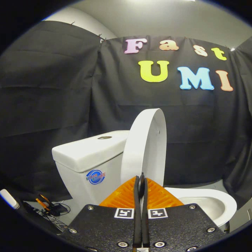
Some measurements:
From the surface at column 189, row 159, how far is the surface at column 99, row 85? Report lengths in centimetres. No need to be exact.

126 centimetres.

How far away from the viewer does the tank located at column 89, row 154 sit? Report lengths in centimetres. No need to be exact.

23 centimetres.

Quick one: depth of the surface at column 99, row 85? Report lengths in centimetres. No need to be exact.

112 centimetres.

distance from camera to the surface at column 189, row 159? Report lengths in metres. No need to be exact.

0.93 metres.

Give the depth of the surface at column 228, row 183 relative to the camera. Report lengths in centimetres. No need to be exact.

69 centimetres.

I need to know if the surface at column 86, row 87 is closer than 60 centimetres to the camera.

Nope.

